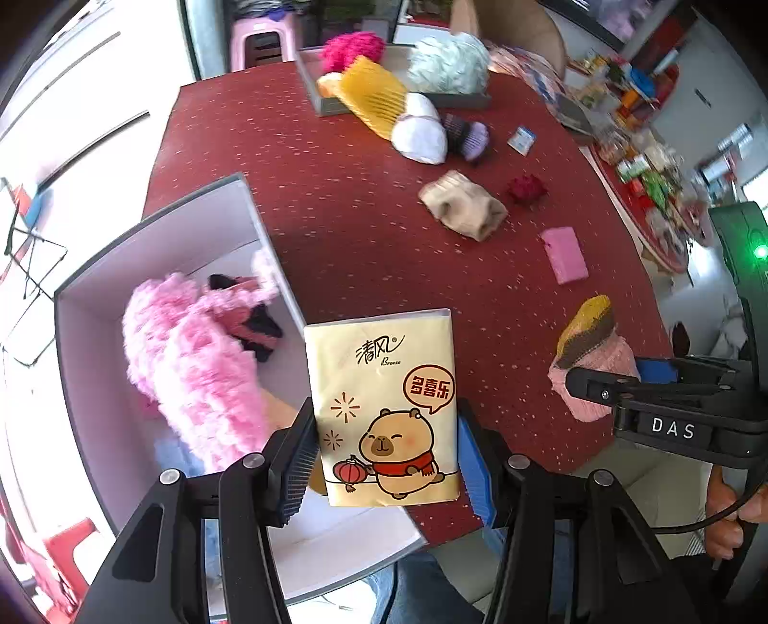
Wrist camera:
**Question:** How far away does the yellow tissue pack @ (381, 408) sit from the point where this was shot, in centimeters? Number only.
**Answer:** 9.2

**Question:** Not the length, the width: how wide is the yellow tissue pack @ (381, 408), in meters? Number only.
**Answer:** 0.046

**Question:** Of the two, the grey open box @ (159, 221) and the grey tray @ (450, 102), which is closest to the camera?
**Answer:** grey open box

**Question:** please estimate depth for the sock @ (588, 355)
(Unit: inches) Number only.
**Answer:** 5.8

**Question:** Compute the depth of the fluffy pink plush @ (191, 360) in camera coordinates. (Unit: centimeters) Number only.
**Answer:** 13.9

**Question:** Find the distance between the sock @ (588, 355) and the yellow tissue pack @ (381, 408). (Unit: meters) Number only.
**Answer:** 0.133

